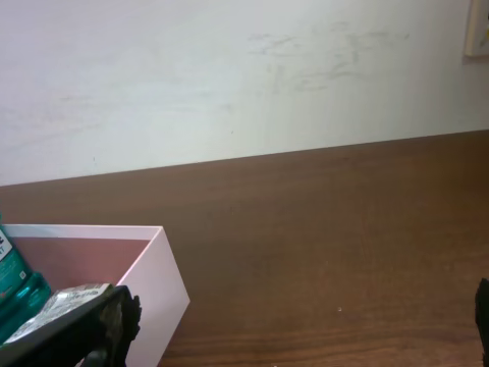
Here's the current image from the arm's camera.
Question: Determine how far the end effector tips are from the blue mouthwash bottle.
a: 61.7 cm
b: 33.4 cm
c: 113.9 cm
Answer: b

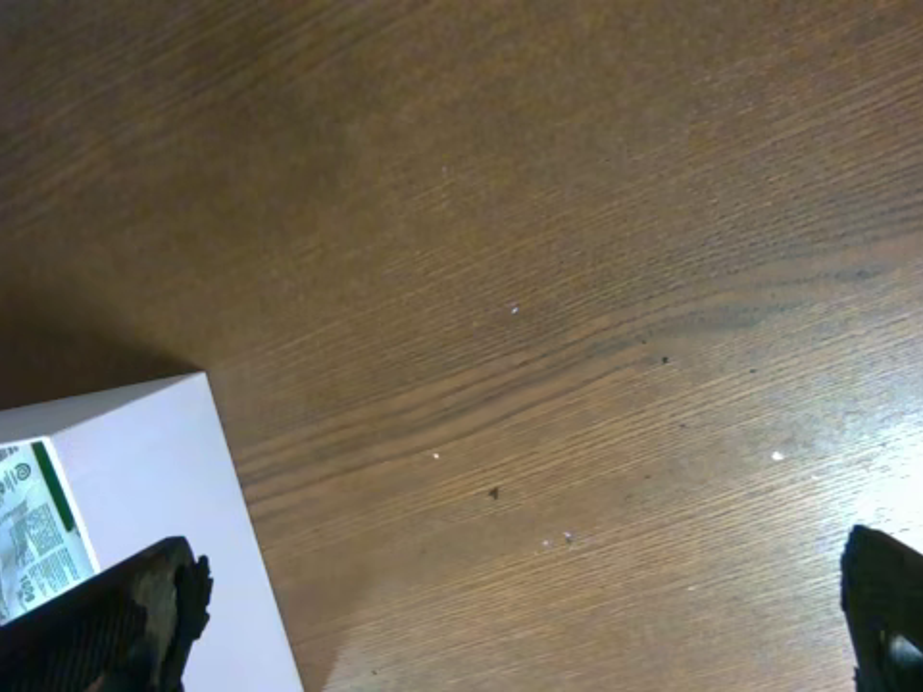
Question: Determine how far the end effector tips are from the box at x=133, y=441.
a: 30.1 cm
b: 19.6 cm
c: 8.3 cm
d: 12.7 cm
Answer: b

